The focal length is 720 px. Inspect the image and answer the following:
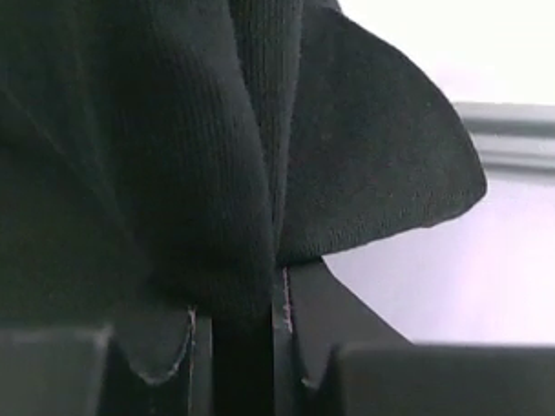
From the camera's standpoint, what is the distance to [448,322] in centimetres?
35.7

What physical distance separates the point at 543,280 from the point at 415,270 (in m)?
0.07

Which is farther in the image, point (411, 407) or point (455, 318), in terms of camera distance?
point (455, 318)

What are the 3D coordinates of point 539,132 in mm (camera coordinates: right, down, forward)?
(128, -37, 348)

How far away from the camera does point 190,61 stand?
3.97 inches

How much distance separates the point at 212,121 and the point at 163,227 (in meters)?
0.02

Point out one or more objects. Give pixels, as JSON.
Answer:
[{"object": "black t-shirt", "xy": [6, 30]}]

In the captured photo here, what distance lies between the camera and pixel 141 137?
4.06 inches

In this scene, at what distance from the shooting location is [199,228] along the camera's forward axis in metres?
0.10

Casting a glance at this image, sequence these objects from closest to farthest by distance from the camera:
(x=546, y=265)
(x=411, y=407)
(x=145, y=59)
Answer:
(x=411, y=407) → (x=145, y=59) → (x=546, y=265)

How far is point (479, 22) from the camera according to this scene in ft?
1.07

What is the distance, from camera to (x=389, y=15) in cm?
35.1

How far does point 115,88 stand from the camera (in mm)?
103

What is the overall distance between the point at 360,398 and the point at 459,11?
1.032 feet

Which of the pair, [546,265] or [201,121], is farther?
[546,265]

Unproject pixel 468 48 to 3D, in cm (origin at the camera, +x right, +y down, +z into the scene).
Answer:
(9.3, -7.8, 34.3)

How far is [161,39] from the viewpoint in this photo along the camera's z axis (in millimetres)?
100
